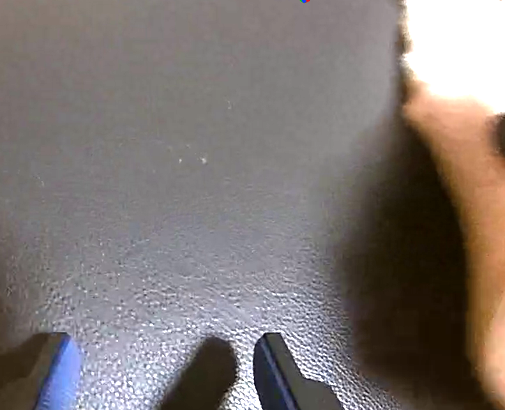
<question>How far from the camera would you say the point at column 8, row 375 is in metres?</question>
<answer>about 0.108 meters</answer>
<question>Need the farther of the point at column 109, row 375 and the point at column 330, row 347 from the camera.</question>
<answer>the point at column 330, row 347</answer>
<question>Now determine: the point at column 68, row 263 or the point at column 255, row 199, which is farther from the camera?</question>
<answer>the point at column 255, row 199</answer>
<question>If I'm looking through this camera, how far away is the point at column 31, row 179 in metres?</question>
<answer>about 0.143 meters</answer>
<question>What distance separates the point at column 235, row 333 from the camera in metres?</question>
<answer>about 0.141 meters</answer>
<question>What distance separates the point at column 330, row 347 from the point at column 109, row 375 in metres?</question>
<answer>about 0.079 meters</answer>
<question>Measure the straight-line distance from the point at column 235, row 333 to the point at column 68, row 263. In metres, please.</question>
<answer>about 0.061 meters</answer>
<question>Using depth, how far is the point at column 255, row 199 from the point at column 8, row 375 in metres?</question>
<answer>about 0.111 meters</answer>
